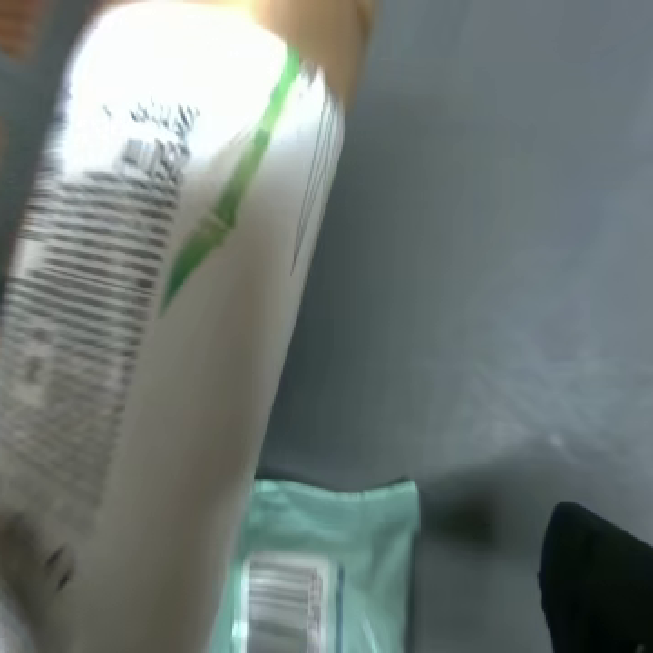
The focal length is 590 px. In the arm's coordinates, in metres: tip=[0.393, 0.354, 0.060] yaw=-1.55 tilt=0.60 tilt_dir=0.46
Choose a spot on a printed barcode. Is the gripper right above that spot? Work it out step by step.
Printed barcode: pixel (287, 579)
Going straight down, the gripper lands at: (277, 502)
Offset right in the image ≈ 0.004 m
Offset up in the image ≈ -0.014 m
Image right, in the arm's axes = (cos(yaw), sin(yaw)) = (cos(-1.55), sin(-1.55)) = (0.021, -1.000)
Image up, in the arm's axes = (-sin(yaw), cos(yaw)) = (1.000, 0.021)
Move = offset right * image right + offset up * image up = 0.004 * (0.021, -1.000) + (-0.014) * (1.000, 0.021) = (-0.014, -0.004) m
Goal = tip + move = (0.393, 0.354) + (-0.014, -0.004) = (0.379, 0.350) m
Length of the move = sqrt((-0.014)^2 + (-0.004)^2) = 0.015 m
Lined up (within 0.02 m)? 0.015 < 0.02, so yes
